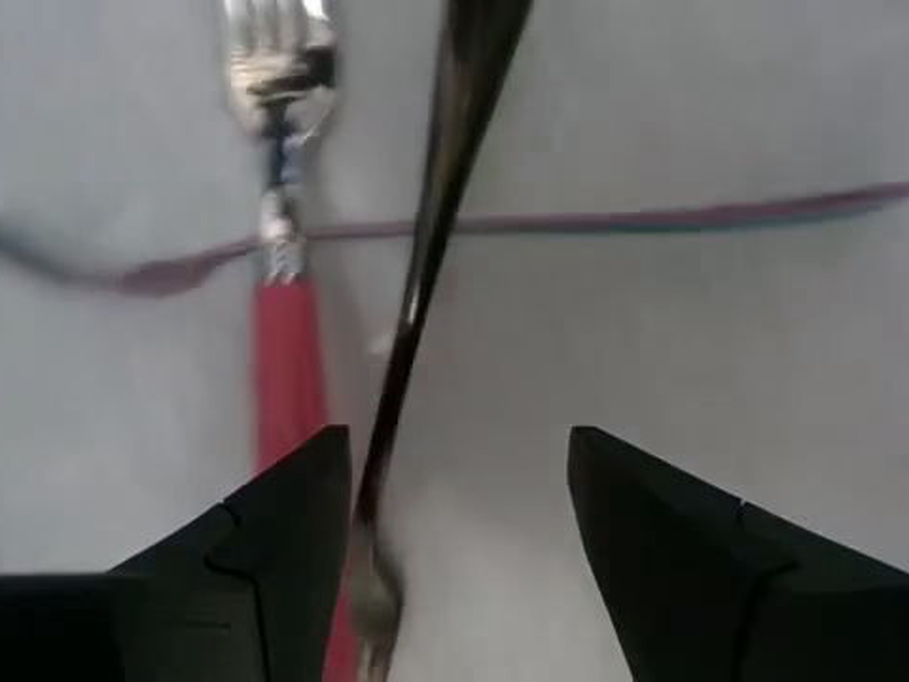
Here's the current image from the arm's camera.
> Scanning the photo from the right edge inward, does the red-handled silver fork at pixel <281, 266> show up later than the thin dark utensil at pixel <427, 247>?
Yes
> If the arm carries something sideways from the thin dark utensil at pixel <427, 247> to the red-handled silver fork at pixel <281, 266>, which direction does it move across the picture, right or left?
Left
